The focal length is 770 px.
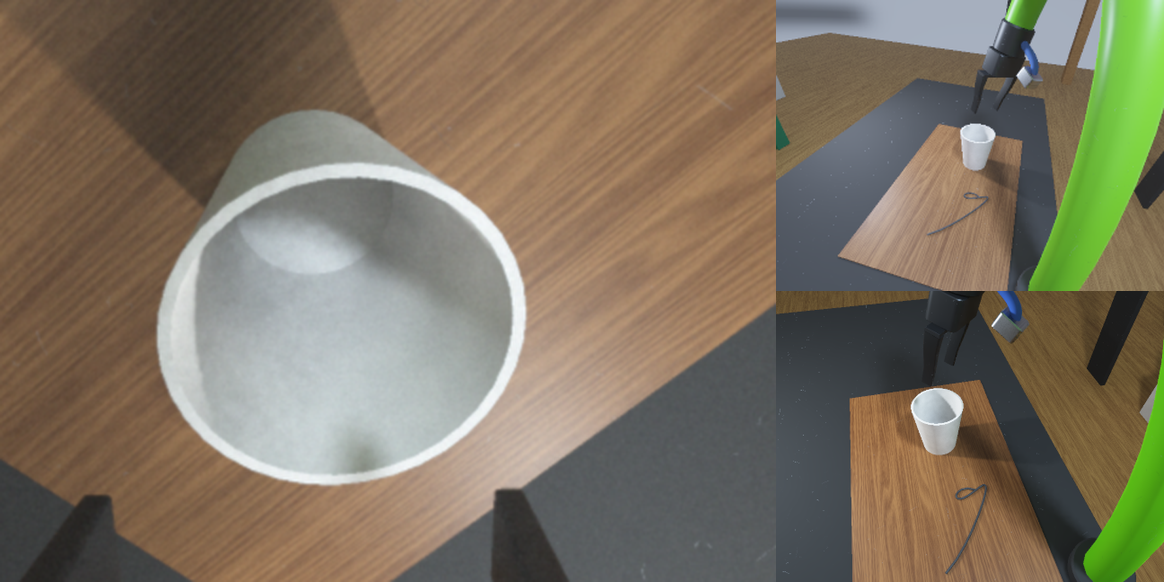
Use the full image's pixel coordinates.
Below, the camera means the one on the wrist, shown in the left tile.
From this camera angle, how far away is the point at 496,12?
0.824 ft

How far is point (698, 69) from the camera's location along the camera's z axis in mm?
272

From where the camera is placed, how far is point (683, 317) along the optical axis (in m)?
0.32

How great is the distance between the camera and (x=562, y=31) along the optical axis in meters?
0.26

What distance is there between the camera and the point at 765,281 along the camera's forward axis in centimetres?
31.8

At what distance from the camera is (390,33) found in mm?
248

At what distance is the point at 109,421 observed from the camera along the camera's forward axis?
0.30 meters

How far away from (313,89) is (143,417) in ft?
0.47

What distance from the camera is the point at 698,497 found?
0.37 meters

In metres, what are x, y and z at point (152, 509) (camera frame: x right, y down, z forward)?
(-0.098, 0.091, 0.320)

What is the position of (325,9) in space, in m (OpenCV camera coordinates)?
(-0.020, -0.088, 0.242)

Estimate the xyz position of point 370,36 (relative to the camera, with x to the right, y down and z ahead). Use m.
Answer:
(-0.006, -0.081, 0.248)

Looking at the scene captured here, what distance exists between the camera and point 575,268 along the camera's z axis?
0.30 m

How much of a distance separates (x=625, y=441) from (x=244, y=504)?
170mm

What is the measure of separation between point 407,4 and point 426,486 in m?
0.20
